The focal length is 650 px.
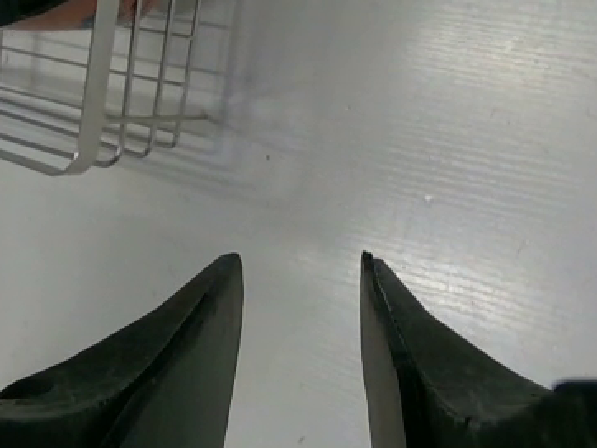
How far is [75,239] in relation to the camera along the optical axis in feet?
1.696

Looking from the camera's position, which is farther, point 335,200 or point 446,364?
point 335,200

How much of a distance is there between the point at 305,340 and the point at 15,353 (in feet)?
1.014

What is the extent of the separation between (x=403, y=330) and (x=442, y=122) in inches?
10.14

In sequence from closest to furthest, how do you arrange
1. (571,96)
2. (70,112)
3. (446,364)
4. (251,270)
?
(446,364), (571,96), (251,270), (70,112)

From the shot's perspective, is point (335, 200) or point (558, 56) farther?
point (335, 200)

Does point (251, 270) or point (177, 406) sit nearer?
point (177, 406)

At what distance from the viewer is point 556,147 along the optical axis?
0.309 metres

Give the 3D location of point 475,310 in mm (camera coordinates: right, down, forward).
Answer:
(94, 46, 342)

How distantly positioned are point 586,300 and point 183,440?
0.866 ft

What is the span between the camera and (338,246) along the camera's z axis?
384 millimetres

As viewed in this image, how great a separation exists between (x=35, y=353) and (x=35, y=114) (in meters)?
0.202

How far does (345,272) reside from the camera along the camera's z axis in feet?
1.257

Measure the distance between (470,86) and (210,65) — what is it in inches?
6.95

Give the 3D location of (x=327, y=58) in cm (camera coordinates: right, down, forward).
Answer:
(1.7, -9.7, 37.3)

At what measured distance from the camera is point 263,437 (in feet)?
1.419

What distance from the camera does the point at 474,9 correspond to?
32.3cm

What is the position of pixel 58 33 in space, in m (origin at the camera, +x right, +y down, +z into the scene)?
(-0.185, -0.148, 0.499)

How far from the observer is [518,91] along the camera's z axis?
31.5 cm

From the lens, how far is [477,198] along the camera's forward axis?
334 millimetres

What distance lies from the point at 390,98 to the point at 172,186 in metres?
0.175

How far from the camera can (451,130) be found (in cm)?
33.7

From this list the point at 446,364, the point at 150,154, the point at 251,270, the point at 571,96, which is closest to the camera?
the point at 446,364
